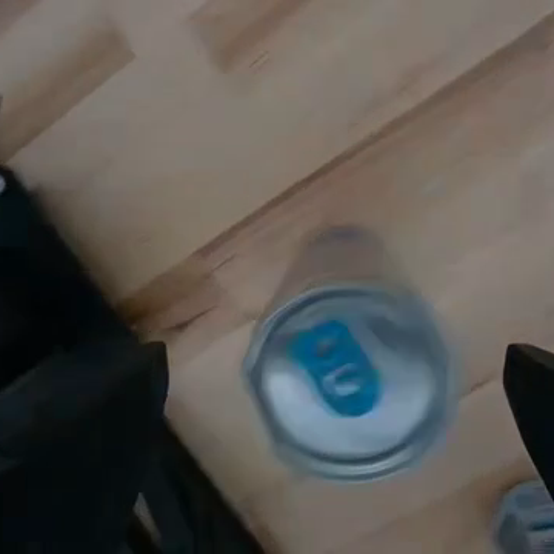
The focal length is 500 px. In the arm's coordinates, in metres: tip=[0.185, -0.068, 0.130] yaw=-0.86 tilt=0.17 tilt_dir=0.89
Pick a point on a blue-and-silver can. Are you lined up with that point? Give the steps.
Blue-and-silver can: pixel (345, 377)
Going straight down, the gripper lands at: (345, 355)
Offset right in the image ≈ 0.000 m
Offset up in the image ≈ -0.006 m
Image right, in the arm's axes = (cos(yaw), sin(yaw)) = (cos(-0.86), sin(-0.86)) = (0.652, -0.758)
Image up, in the arm's axes = (-sin(yaw), cos(yaw)) = (0.758, 0.652)
Move = offset right × image right + offset up × image up = 0.000 × (0.652, -0.758) + (-0.006) × (0.758, 0.652) = (-0.005, -0.004) m
New position = tip + move = (0.185, -0.068) + (-0.005, -0.004) = (0.180, -0.072) m
Distance to move = √((-0.005)² + (-0.004)²) = 0.006 m
Lined up (within 0.02 m)? 0.006 < 0.02, so yes
